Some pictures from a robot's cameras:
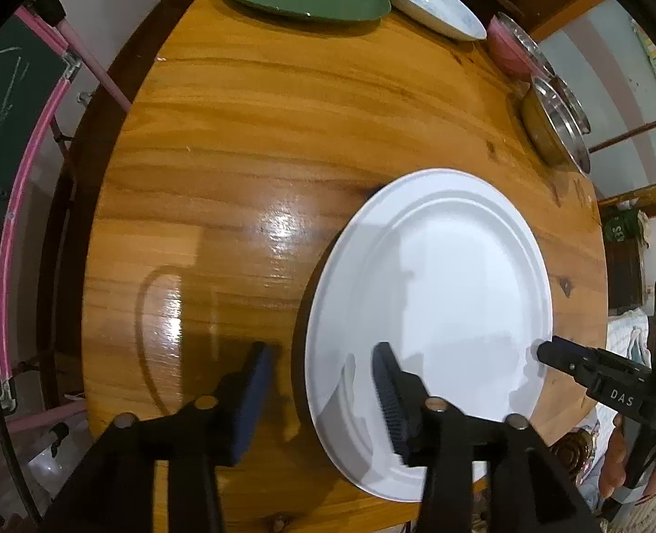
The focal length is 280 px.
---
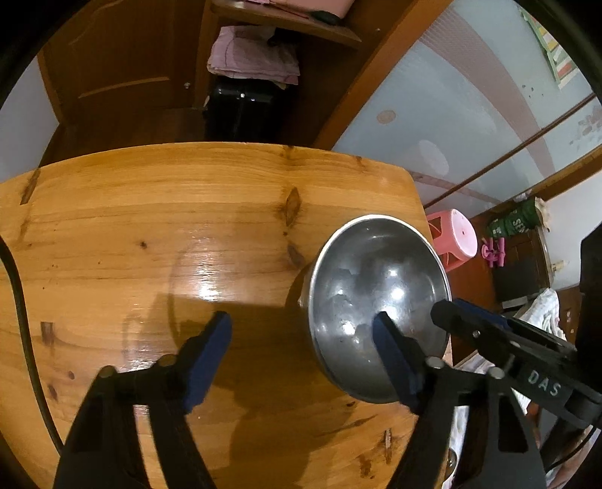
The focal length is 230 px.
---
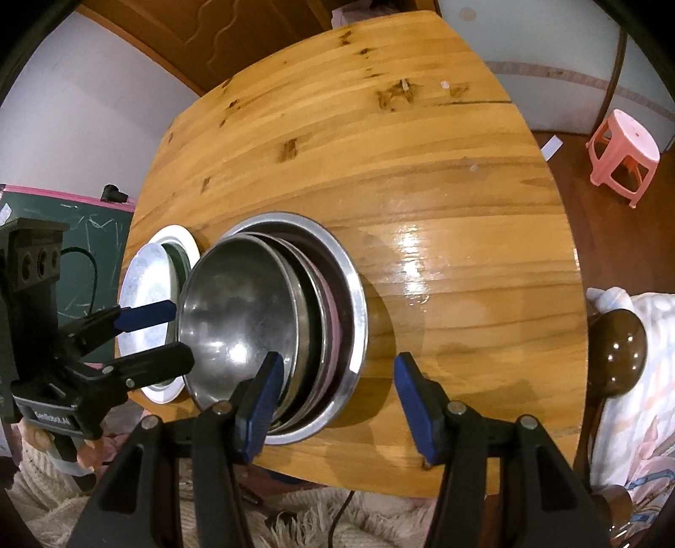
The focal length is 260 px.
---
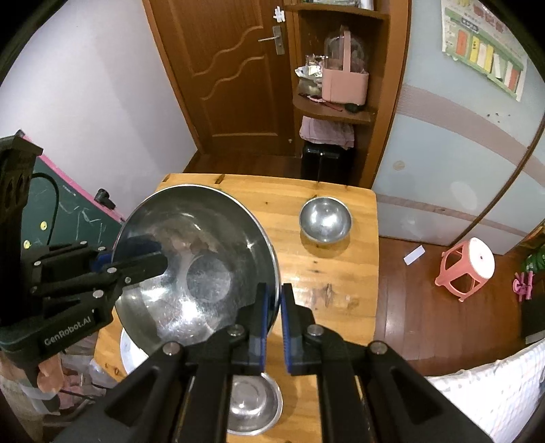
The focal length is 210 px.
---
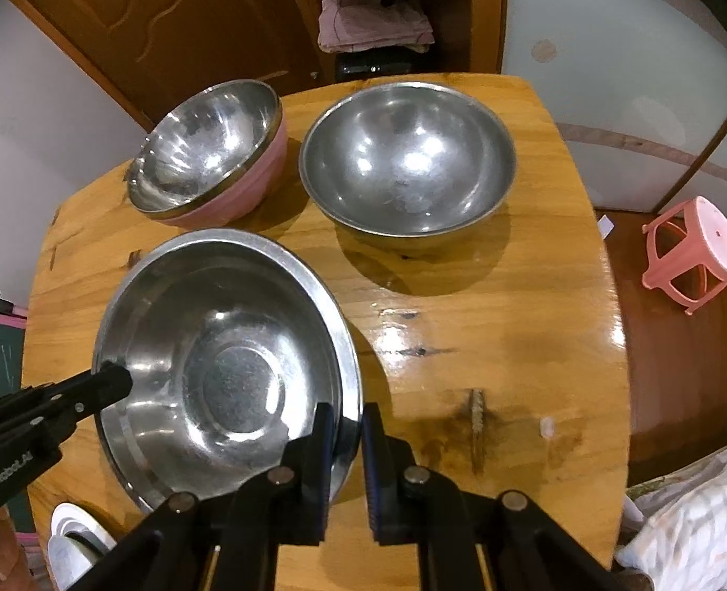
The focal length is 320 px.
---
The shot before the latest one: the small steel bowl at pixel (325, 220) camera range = 16.6 in
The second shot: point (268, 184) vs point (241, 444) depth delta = 2.4 in
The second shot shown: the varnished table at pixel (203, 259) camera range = 5.5 in
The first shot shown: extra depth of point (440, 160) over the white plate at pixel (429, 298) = 1.3 in
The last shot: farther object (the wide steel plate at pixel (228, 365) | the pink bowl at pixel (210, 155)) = The pink bowl
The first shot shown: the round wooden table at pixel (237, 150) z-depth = 5.8 in
